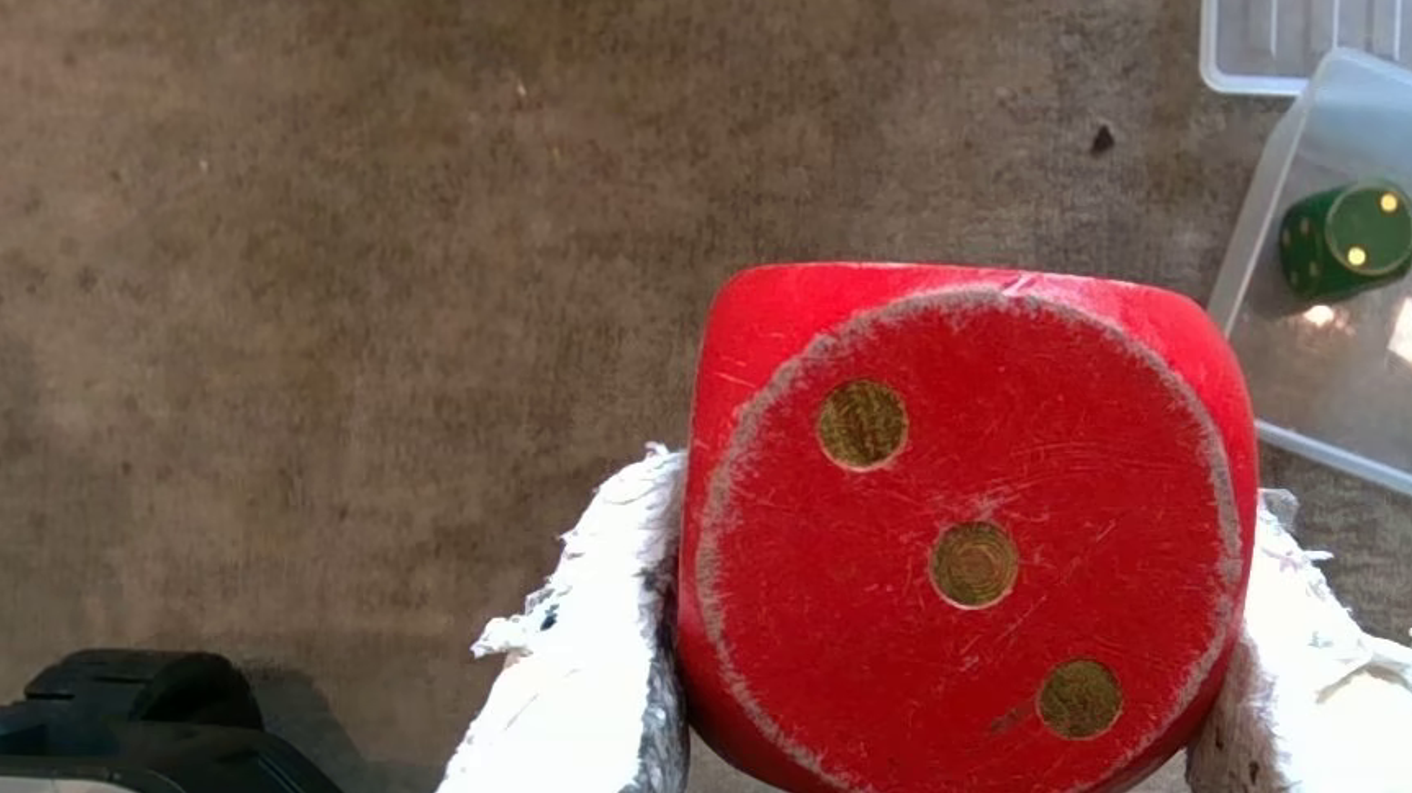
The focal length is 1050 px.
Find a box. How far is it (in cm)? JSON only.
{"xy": [1383, 370], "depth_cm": 55.7}
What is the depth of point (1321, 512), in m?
0.560
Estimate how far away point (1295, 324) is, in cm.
55.5
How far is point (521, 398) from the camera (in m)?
0.560
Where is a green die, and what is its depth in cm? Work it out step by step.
Location: (1347, 231)
Endpoints: (1331, 190), (1364, 290)
Size in the image = sqrt((1364 - 1331)**2 + (290 - 190)**2) = 105 px
Actual size ~ 5.0 cm
Distance from the camera = focal length * actual size / size in the image = 1050 * 5.0 / 105 = 50.0 cm
